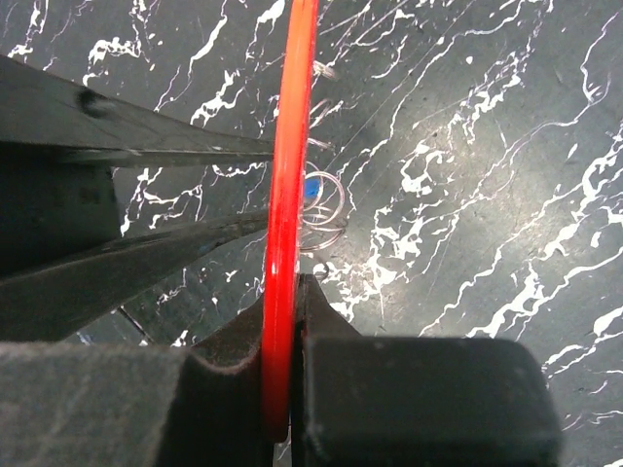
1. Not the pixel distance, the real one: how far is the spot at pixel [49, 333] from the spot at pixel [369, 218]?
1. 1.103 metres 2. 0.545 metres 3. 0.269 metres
3. 0.269 metres
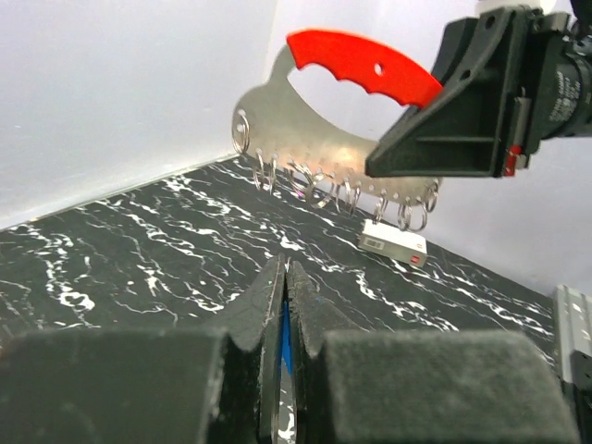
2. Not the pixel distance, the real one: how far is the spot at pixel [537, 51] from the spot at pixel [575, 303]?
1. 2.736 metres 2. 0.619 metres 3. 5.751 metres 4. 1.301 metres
2. 0.619 metres
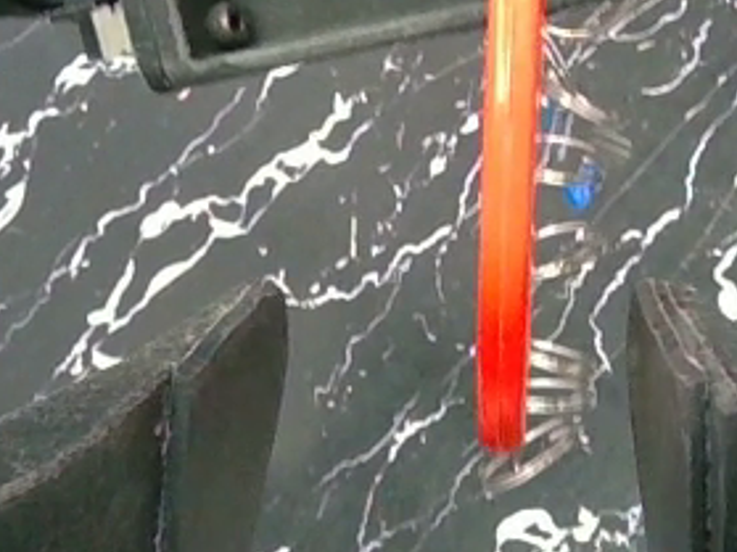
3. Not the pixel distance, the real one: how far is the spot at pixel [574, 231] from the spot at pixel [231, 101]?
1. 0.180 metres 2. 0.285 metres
1. 0.180 metres
